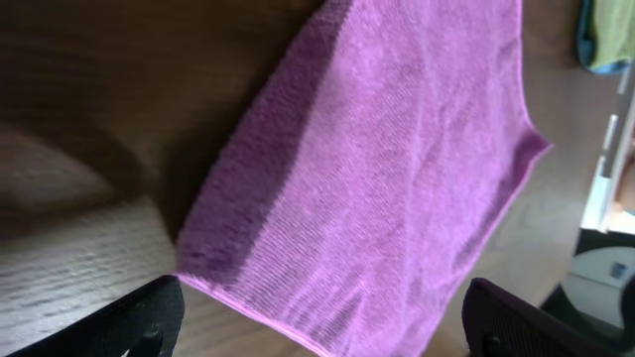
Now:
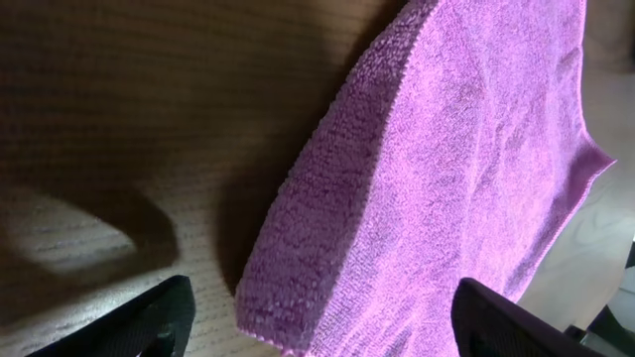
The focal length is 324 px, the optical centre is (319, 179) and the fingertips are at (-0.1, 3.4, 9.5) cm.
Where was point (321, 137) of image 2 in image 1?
[260, 105]
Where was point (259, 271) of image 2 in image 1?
[197, 222]
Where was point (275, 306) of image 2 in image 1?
[208, 249]
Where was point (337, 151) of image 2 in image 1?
[274, 117]
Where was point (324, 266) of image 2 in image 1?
[254, 214]
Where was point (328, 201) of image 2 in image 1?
[264, 162]
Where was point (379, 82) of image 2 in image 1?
[313, 55]
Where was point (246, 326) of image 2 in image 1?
[182, 267]
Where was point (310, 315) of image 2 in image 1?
[238, 255]
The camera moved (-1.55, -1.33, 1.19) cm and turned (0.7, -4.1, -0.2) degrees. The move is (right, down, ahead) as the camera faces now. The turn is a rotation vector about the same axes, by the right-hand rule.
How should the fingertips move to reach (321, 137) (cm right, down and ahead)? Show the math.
Match in image 1: (260, 105)
Lens distortion: small
With the camera's turn undone = (260, 105) rotated by (-0.7, 4.1, 0.2) degrees = (284, 110)
Disparity in x = 284 − 321 = -37 px
Pixels from centre = 284 − 319 = -35 px
Depth = (focal length × move right − pixels from centre × move ahead) ÷ disparity = (324 × (-1.55) − (-35) × 1.19) ÷ (-37) = (-502.2 − (-41.65)) ÷ (-37) = -460.55 ÷ (-37) = 12.4 cm
Right of the camera = (x − centre x) × depth ÷ focal length = (321 − 319) × 12.4 ÷ 324 = 0.1 cm
Down from the camera = (y − centre y) × depth ÷ focal length = (137 − 179) × 12.4 ÷ 324 = -1.6 cm
From the fingertips = (right, down, depth) − fingertips = (0.1, -1.6, 12.4) − (-0.1, 3.4, 9.5) = (0.2, -5.0, 2.9) cm
Would closing now pinch that exact spot? no
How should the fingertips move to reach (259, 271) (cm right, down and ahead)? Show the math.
Match in image 1: (197, 222)
Lens distortion: small
With the camera's turn undone = (197, 222) rotated by (-0.7, 4.1, 0.2) degrees = (222, 225)
Disparity in y = 225 − 271 = -46 px
Pixels from centre = 225 − 179 = 46 px
Depth = (focal length × move down − pixels from centre × move ahead) ÷ disparity = (324 × (-1.33) − 46 × 1.19) ÷ (-46) = (-430.92 − 54.74) ÷ (-46) = -485.66 ÷ (-46) = 10.6 cm
Right of the camera = (x − centre x) × depth ÷ focal length = (259 − 319) × 10.6 ÷ 324 = -2.0 cm
Down from the camera = (y − centre y) × depth ÷ focal length = (271 − 179) × 10.6 ÷ 324 = 3.0 cm
From the fingertips = (right, down, depth) − fingertips = (-2.0, 3.0, 10.6) − (-0.1, 3.4, 9.5) = (-1.9, -0.4, 1.1) cm
Would closing now pinch that exact spot? maybe
